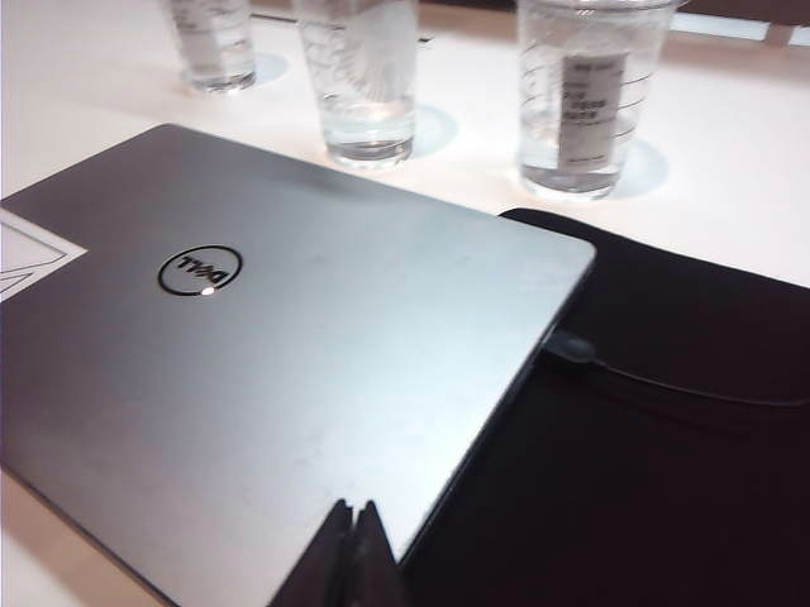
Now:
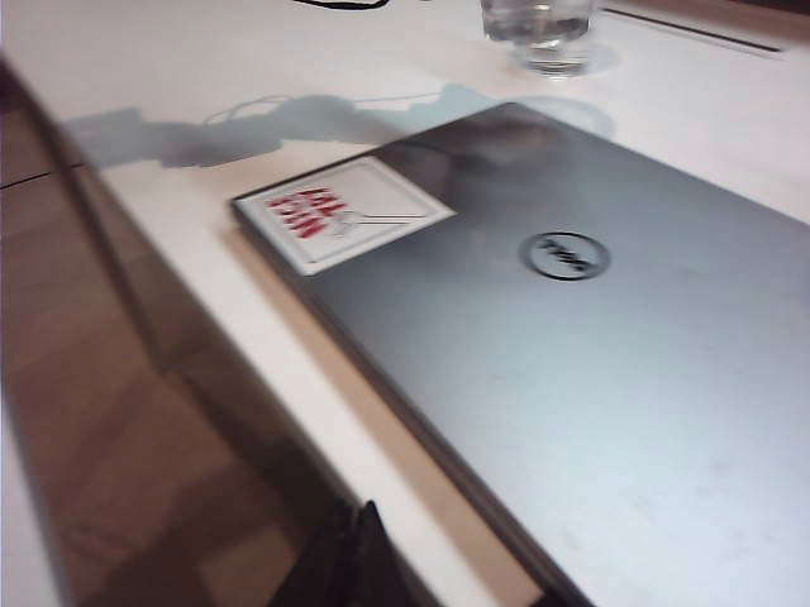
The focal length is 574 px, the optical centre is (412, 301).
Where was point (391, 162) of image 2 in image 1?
[19, 211]
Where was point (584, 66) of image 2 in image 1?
[252, 77]
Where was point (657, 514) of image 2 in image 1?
[264, 497]
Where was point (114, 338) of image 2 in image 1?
out of view
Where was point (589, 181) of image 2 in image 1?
[232, 191]
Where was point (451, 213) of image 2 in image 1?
[82, 251]
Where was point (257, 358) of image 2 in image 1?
out of view
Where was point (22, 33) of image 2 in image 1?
out of view
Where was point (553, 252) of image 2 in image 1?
[190, 269]
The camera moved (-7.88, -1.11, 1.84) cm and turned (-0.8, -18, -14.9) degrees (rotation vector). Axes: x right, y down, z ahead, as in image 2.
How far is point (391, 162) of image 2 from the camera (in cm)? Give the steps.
Match in image 1: (19, 211)
Lens distortion: small
Corrected for the turn = (19, 211) rotated by (0.8, 18, 14.9) degrees = (271, 152)
Disparity in x = 271 - 391 = -120 px
Pixels from centre = 271 - 412 = -141 px
Depth = (focal length * move right - pixels from centre * move ahead) / disparity = (574 * (-7.88) - (-141) * 1.84) / (-120) = (-4523.12 - (-259.44)) / (-120) = -4263.68 / (-120) = 35.5 cm
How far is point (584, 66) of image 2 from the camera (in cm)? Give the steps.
Match in image 1: (252, 77)
Lens distortion: small
Corrected for the turn = (252, 77) rotated by (0.8, 18, 14.9) degrees = (496, 63)
Disparity in x = 496 - 584 = -88 px
Pixels from centre = 496 - 412 = 84 px
Depth = (focal length * move right - pixels from centre * move ahead) / disparity = (574 * (-7.88) - 84 * 1.84) / (-88) = (-4523.12 - 154.56) / (-88) = -4677.68 / (-88) = 53.2 cm
